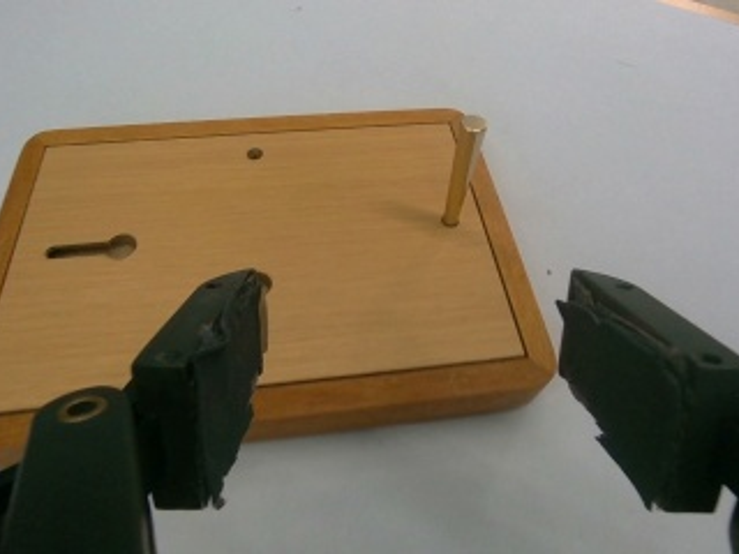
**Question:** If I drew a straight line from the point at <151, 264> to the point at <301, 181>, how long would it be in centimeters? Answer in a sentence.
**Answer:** A straight line from the point at <151, 264> to the point at <301, 181> would be 5.9 cm long.

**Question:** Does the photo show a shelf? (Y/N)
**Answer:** N

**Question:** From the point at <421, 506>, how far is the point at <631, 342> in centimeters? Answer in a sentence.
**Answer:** The point at <421, 506> and the point at <631, 342> are 9.3 cm apart.

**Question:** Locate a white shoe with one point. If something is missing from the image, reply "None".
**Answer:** None

